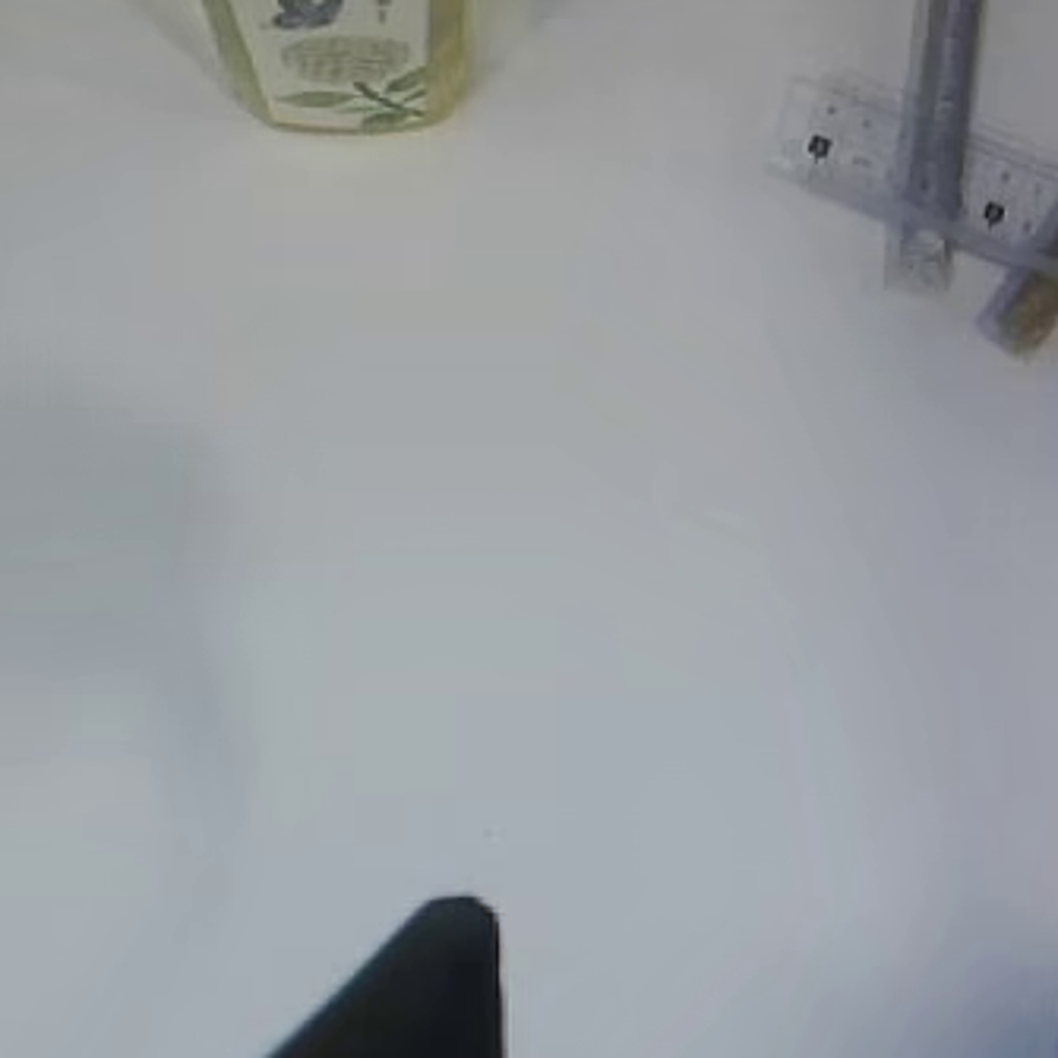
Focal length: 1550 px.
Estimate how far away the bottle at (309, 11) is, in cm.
33.9
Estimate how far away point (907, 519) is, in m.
0.42
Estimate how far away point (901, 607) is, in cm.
41.7
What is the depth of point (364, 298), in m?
0.40
